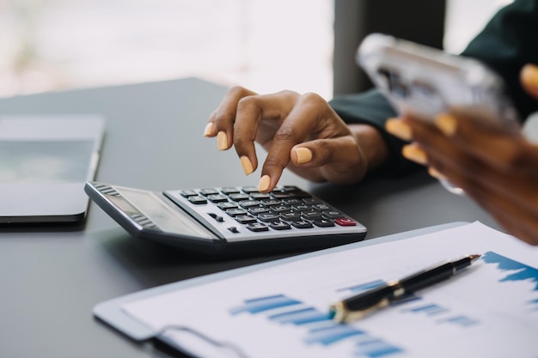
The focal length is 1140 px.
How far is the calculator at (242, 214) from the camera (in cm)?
78.1
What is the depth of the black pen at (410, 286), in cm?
67.1
